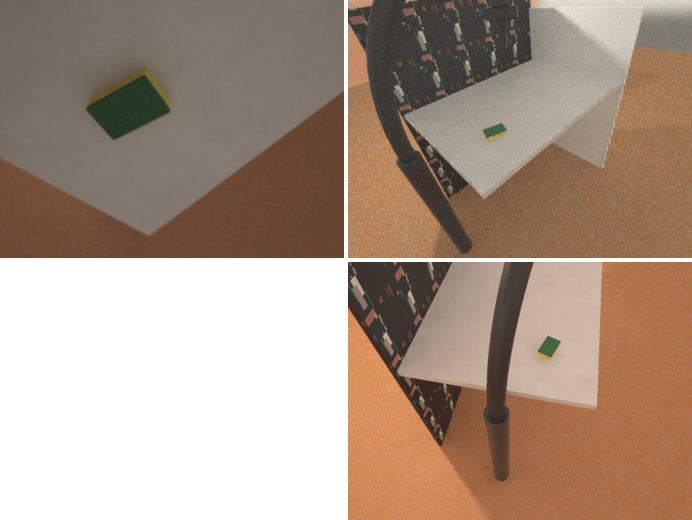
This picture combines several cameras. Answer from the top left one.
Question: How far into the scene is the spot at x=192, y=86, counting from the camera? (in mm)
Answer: Approximately 439 millimetres.

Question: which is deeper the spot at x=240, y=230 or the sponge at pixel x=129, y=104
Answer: The spot at x=240, y=230, it's more distant.

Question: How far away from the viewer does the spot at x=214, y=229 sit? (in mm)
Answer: It's roughly 1904 millimetres from the lens.

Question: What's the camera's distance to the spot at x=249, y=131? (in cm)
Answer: 47.9 centimetres, roughly.

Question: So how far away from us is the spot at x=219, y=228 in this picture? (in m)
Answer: I'd estimate 1.900 metres.

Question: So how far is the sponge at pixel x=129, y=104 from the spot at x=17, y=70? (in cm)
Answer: About 15.1 centimetres, straight-line.

